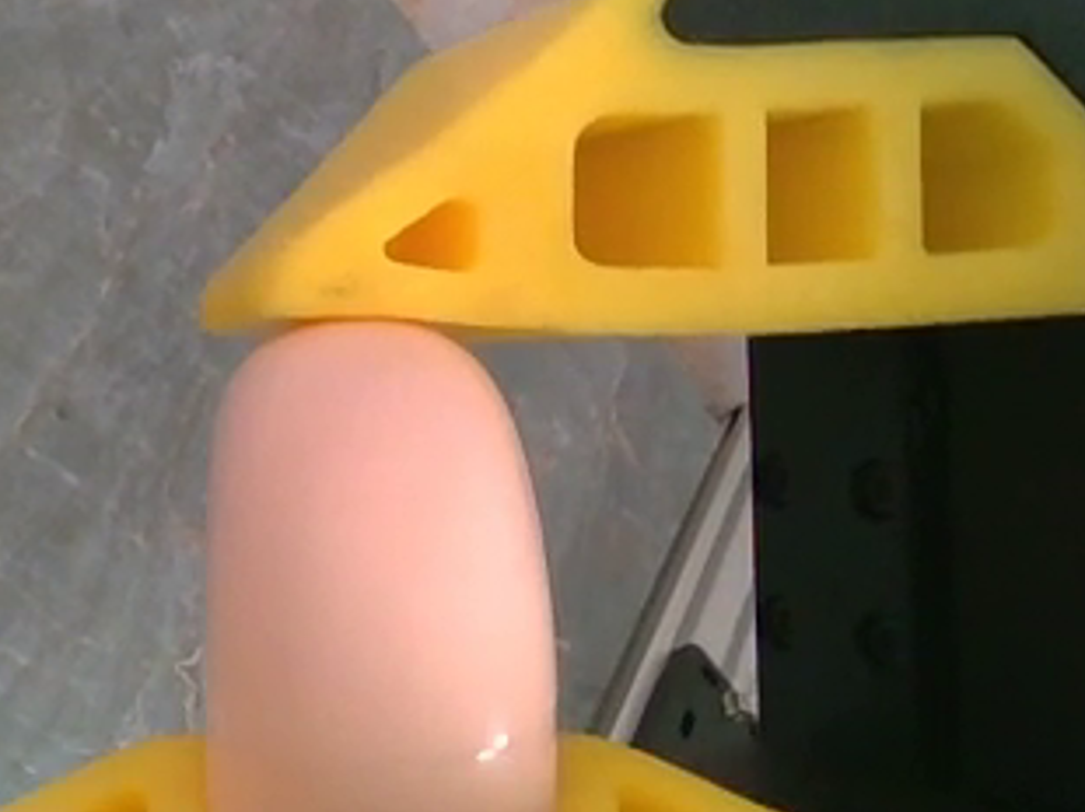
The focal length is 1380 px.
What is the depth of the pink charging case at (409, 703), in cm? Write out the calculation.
Actual span ≈ 1.9 cm
Edge pixels: (208, 703), (554, 703)
Span in pixels = 554 - 208 = 346 px
Distance = focal length · actual span / span in pixels = 1380 · 1.9 / 346 = 7.6 cm
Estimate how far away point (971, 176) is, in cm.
10.3
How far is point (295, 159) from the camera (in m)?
0.598
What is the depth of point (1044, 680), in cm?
12.8
